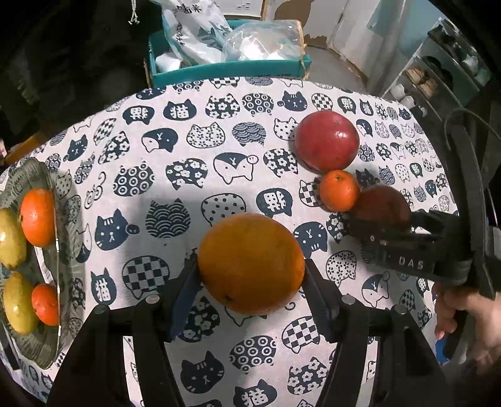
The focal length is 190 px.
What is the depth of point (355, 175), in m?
0.228
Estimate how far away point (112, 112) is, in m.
0.170
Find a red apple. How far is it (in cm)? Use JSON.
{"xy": [327, 141], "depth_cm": 16.9}
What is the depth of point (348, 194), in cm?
17.1
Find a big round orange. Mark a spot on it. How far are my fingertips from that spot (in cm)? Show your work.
Where the fingertips would meet: pixel (248, 261), depth ~ 13.1 cm
Big round orange: pixel (251, 262), depth ~ 8.8 cm
Forward = object depth - fingertip depth = 8.8 - 13.1 = -4.3 cm
Right of the fingertips ~ 0.1 cm
Down from the fingertips ~ -1.1 cm
Total distance = sqrt(forward**2 + right**2 + down**2) = sqrt((-4.3)**2 + 0.1**2 + (-1.1)**2) = 4.4 cm
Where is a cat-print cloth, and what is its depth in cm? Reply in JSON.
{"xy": [150, 171], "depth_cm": 16.0}
